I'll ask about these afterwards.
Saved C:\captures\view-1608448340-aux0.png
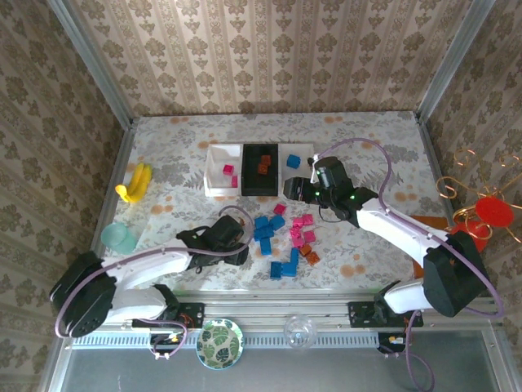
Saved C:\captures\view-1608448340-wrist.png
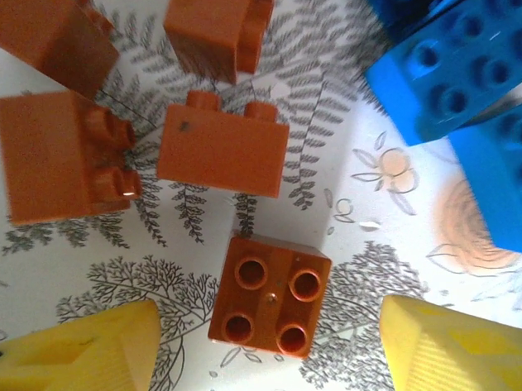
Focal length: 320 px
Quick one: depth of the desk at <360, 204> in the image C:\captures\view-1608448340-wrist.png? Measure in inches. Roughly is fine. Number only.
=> 5
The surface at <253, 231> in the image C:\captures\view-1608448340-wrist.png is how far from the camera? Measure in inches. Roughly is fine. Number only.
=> 4
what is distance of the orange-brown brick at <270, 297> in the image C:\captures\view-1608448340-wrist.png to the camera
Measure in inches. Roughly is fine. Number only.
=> 4
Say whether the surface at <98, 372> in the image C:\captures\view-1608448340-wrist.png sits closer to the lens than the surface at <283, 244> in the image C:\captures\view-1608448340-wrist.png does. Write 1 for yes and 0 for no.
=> 1
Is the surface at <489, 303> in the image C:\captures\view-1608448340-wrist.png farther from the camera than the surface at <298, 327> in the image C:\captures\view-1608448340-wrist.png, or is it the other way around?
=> surface at <489, 303> in the image C:\captures\view-1608448340-wrist.png
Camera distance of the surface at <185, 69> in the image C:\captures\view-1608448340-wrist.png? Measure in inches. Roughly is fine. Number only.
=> 4
